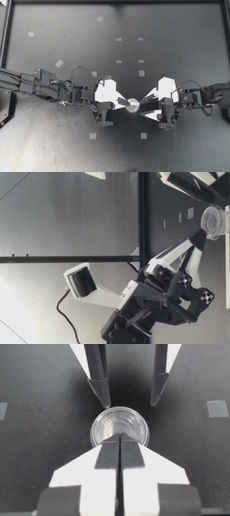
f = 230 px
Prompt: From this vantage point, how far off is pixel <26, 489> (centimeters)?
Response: 19.2 centimetres

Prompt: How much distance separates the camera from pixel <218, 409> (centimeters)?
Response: 21.9 centimetres

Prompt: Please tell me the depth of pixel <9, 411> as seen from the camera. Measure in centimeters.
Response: 22.0 centimetres

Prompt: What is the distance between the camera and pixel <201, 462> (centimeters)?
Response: 19.9 centimetres

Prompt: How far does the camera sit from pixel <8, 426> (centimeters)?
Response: 21.4 centimetres

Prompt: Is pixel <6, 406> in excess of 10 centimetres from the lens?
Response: Yes

